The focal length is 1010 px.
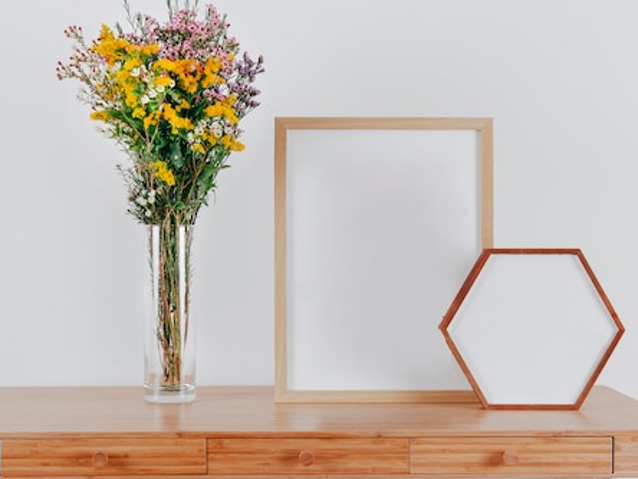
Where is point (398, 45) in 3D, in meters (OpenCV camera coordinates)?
(0.19, -0.45, 2.39)

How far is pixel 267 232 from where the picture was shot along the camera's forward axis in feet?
7.78

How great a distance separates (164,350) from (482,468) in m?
0.66

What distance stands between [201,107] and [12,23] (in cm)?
70

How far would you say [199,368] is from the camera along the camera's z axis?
2.37 metres

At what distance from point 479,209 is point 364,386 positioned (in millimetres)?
427

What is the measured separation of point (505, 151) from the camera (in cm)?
240

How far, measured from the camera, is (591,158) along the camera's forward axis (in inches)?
95.1

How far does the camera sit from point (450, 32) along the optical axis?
240 centimetres

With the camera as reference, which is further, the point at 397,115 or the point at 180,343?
the point at 397,115

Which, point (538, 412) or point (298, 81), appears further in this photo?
point (298, 81)

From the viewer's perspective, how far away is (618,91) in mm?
2423

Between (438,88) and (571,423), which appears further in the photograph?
(438,88)

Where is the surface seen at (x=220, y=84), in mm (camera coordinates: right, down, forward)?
(-187, -295, 1934)

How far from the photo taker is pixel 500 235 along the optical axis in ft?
7.82

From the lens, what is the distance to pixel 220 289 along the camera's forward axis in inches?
93.4

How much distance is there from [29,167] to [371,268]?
869mm

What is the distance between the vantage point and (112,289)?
2.37 metres

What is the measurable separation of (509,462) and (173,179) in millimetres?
812

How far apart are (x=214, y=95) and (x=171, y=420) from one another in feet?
2.01

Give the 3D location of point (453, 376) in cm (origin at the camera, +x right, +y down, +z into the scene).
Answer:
(27, 28, 206)
